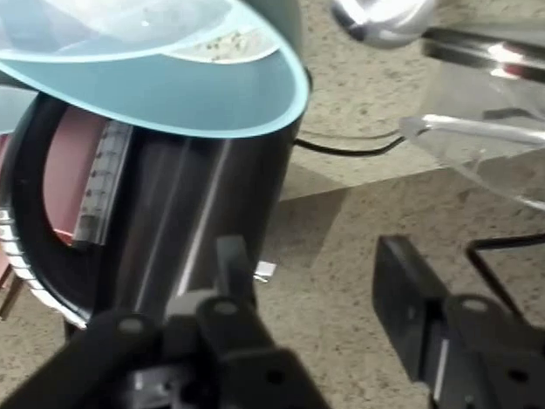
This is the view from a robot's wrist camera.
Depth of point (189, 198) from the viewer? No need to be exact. 47 centimeters
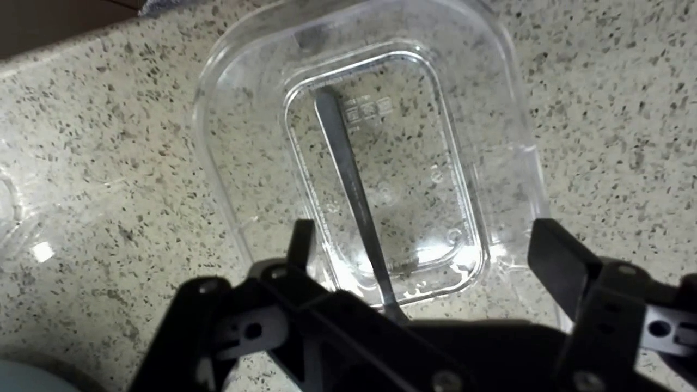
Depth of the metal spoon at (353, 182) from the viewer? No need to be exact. 24 centimeters
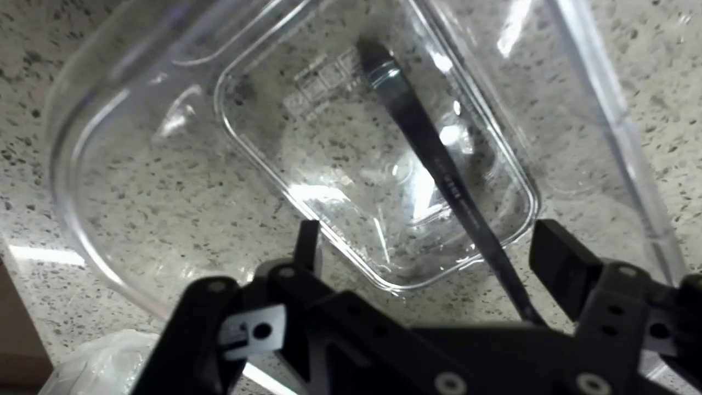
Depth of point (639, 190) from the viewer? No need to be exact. 20 centimeters
